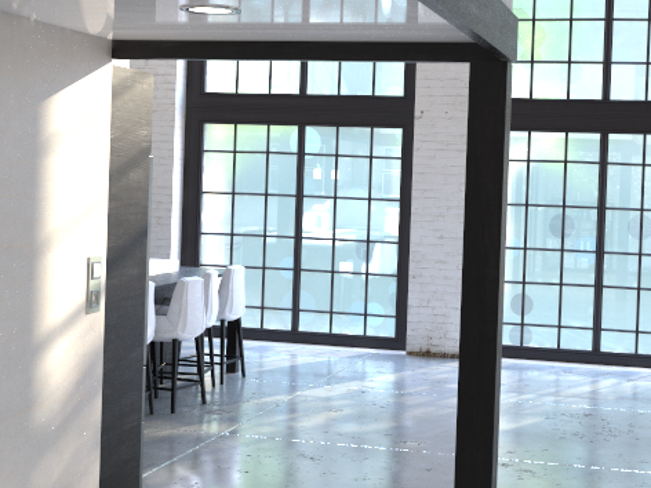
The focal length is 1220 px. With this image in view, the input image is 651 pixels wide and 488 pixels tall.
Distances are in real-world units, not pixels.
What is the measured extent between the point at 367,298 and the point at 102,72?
695 cm

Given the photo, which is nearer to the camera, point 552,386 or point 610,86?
point 552,386

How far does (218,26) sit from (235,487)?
2.77 meters

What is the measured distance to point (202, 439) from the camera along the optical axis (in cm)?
783

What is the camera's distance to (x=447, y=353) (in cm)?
1171

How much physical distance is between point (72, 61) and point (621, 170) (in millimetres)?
7323

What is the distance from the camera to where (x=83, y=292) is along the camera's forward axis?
5.50 m

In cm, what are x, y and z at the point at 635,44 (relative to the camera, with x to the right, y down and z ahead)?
(293, -188, 1139)

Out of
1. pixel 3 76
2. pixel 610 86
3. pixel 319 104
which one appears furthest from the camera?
pixel 319 104

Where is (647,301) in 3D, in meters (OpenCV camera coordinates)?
(3.04, 0.54, 11.47)

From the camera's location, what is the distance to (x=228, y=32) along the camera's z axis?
5.15m

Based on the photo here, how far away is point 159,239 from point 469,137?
7791 mm

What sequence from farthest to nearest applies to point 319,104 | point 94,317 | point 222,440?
point 319,104 > point 222,440 > point 94,317

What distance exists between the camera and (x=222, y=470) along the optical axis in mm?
7020

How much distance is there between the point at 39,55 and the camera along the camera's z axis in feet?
16.5

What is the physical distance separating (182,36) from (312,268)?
23.4 feet

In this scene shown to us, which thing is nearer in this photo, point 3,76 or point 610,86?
point 3,76

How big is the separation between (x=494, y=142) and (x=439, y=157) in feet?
21.8

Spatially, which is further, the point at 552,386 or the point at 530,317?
the point at 530,317

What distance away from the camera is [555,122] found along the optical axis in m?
11.6

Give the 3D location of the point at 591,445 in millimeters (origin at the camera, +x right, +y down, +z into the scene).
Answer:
(1728, 1312, 7943)

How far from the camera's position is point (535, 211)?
11727mm

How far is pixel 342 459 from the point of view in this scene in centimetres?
737
